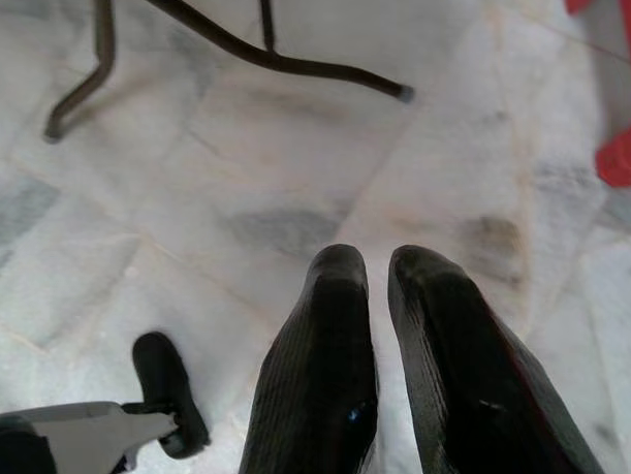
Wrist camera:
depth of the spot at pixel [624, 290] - 634 mm.
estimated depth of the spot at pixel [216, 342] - 664 mm.
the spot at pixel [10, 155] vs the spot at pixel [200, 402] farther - The spot at pixel [10, 155].
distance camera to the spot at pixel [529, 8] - 708 mm.
